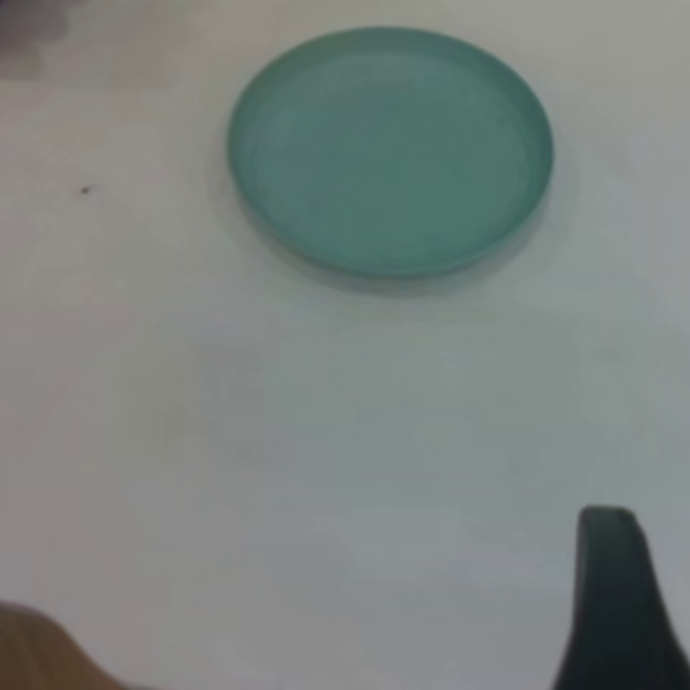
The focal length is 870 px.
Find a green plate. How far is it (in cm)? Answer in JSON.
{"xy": [393, 150], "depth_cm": 56.7}
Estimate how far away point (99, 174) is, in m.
0.55
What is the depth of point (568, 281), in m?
0.53
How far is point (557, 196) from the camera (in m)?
0.56
